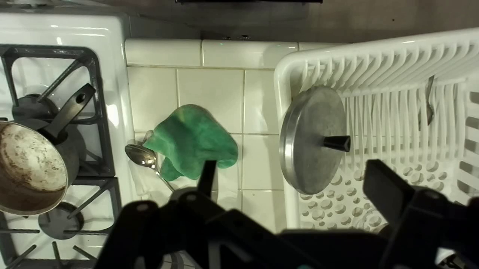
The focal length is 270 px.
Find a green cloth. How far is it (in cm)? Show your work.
Location: (194, 140)
Endpoints: (162, 162), (222, 126)
Size in the image = √((222 - 162)² + (162 - 126)²) = 70 px
Actual size ≈ 12.2 cm
Distance from the camera = focal length × actual size / size in the image = 270 × 12.2 / 70 = 47.1 cm
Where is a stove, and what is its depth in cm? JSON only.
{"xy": [112, 30], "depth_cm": 43.2}
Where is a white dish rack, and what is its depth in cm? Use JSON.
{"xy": [374, 45], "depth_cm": 33.2}
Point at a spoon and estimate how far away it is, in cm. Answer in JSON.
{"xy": [142, 155], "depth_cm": 48.3}
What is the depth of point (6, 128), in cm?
48.0
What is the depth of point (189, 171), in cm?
46.9
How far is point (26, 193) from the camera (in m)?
0.516
